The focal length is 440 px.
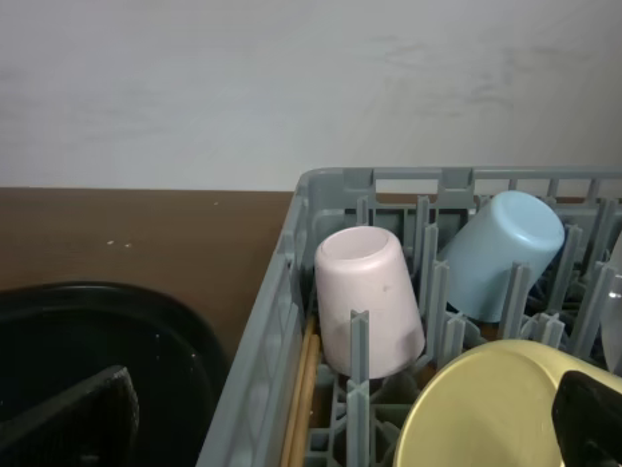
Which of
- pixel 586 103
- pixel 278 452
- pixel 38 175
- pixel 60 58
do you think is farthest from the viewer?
pixel 38 175

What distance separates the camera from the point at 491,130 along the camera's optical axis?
564mm

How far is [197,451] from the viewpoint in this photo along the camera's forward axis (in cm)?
27.8

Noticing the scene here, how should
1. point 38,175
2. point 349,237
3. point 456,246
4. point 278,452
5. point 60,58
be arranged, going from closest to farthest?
point 278,452, point 349,237, point 456,246, point 60,58, point 38,175

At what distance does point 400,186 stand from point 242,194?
0.266 m

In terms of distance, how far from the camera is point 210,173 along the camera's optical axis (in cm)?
66.1

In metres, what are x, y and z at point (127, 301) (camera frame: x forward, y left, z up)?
(0.407, 0.166, -0.062)

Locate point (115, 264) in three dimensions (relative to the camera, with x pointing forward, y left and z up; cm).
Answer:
(49.7, 21.6, -3.4)

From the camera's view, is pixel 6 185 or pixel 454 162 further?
pixel 6 185

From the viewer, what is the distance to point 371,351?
0.919ft

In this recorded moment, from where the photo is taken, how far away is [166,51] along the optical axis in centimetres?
58.5

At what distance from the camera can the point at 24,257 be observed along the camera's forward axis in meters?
0.526

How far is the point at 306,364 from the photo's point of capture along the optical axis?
12.13 inches

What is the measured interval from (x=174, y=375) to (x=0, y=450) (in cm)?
29.2

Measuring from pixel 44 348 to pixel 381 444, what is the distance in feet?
0.955

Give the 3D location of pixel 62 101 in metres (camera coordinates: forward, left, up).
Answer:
(0.643, 0.357, 0.191)

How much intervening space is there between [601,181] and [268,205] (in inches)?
15.75

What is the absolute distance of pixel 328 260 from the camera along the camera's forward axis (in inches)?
10.78

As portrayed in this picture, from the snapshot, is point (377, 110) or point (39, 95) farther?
point (39, 95)

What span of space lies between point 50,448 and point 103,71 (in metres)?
0.647

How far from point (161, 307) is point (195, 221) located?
0.208 m

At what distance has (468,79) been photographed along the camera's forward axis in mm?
538
